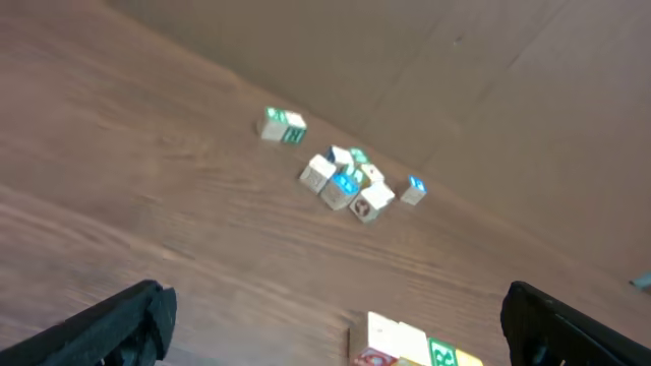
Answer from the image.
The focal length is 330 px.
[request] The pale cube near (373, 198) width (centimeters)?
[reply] 3.5
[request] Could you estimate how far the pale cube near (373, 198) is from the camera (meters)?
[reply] 0.415
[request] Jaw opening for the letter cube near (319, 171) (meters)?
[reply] 0.031
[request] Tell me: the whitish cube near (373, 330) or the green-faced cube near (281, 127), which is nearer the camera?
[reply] whitish cube
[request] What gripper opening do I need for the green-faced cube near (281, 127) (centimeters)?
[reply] 4.3
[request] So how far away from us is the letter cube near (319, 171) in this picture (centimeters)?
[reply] 39.9
